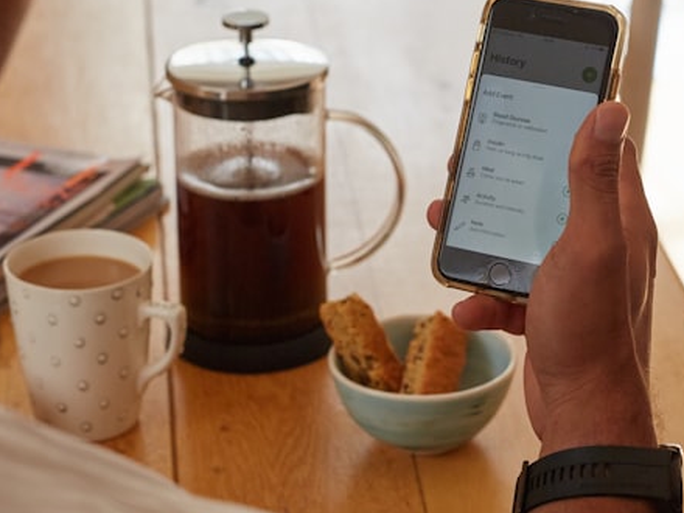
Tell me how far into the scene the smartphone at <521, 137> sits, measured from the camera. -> about 135.0 cm
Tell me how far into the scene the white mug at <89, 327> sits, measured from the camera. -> about 133.8 cm
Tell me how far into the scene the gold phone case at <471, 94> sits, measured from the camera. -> about 135.4 cm
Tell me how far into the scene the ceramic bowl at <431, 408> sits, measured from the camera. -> about 131.2 cm
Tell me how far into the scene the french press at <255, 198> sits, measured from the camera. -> about 139.8 cm
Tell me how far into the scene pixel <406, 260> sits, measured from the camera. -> about 155.0 cm
